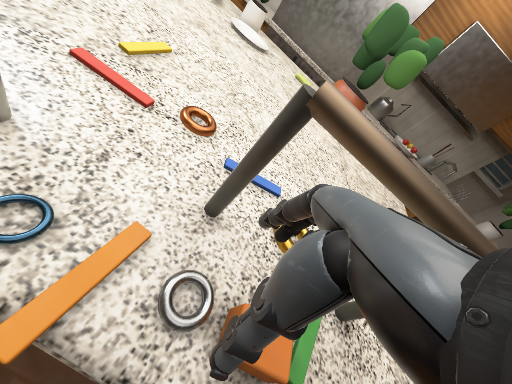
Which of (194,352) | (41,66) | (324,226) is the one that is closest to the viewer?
(324,226)

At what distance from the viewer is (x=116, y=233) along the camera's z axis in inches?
10.81

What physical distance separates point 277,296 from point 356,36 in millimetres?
2500

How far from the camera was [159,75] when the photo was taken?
1.688 feet

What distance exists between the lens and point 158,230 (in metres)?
0.308

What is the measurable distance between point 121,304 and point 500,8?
3.098 m

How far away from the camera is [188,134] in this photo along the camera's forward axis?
18.04 inches

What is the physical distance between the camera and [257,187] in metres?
0.495

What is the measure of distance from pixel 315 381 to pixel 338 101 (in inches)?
15.87

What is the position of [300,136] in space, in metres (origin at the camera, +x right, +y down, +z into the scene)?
(0.179, -0.223, 0.822)

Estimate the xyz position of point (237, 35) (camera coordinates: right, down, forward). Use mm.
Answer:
(-98, -827, 1080)

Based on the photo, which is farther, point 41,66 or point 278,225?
point 41,66

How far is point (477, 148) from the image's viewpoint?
2476 millimetres

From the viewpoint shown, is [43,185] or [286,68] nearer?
[43,185]

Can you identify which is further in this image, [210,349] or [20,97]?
[20,97]

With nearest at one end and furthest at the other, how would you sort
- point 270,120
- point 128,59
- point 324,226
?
point 324,226 → point 128,59 → point 270,120

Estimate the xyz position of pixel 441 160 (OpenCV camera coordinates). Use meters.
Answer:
(2.429, -0.412, 2.676)

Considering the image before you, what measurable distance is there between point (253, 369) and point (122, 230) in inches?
9.57

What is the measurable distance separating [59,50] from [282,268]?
56.4 cm

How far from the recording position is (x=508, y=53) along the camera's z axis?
1.810 m

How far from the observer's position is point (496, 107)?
1998mm

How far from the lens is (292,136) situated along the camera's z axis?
0.795 ft

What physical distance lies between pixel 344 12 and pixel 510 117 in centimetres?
195.3
